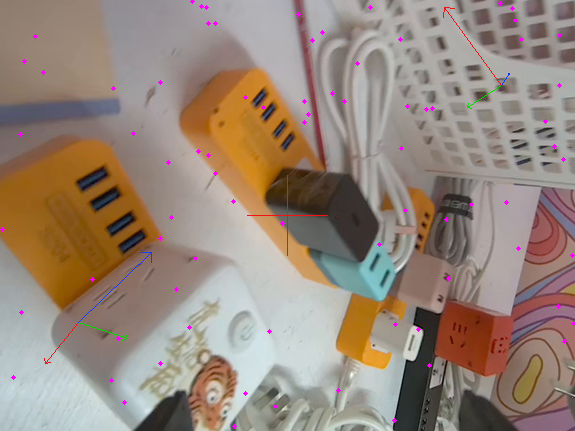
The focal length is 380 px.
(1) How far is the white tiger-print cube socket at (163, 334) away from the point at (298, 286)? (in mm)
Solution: Around 176 mm.
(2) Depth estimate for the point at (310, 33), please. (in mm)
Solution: Around 277 mm.
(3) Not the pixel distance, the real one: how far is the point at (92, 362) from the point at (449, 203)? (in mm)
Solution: Around 389 mm.
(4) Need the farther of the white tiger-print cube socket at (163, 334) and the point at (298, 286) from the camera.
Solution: The point at (298, 286).
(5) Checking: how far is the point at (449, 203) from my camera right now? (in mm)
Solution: Around 426 mm.
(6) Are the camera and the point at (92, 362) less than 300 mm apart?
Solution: Yes.
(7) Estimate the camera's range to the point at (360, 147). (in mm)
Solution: Around 302 mm.
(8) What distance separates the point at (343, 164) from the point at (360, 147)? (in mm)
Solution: Around 25 mm.
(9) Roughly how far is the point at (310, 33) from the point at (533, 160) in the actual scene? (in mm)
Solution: Around 213 mm.
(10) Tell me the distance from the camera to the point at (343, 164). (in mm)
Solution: Around 322 mm.
